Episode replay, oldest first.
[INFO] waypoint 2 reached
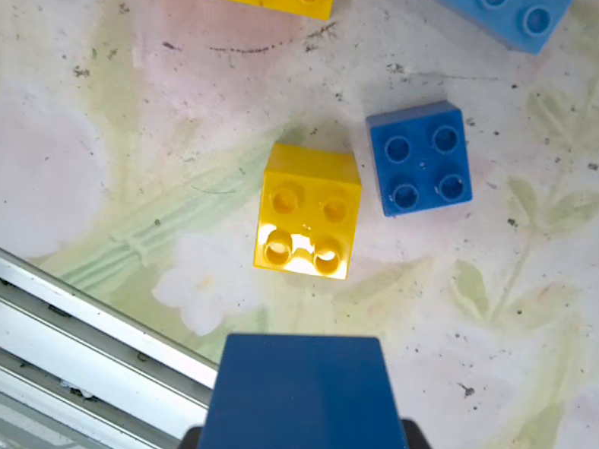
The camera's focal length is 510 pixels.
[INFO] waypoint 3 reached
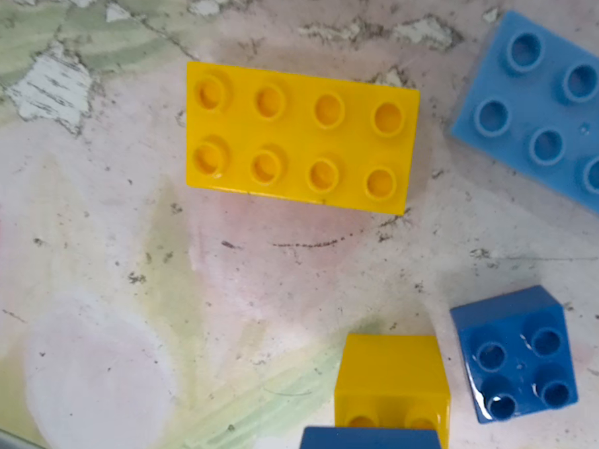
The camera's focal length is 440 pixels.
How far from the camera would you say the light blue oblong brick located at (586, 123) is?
11.8 cm.
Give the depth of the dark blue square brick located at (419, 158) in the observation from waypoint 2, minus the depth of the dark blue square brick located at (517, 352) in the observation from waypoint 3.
4.2 cm.
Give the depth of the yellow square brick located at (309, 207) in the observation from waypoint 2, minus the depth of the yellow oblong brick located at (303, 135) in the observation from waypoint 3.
4.1 cm.
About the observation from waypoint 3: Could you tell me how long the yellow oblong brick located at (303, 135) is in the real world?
6.3 cm.
